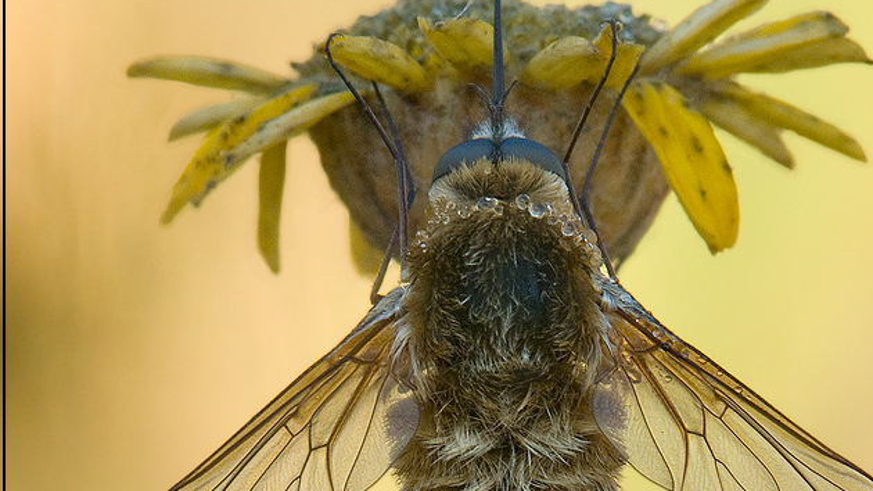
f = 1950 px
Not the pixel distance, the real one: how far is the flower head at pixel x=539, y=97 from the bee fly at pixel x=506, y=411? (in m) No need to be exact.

0.01

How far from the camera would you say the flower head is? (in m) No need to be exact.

0.05

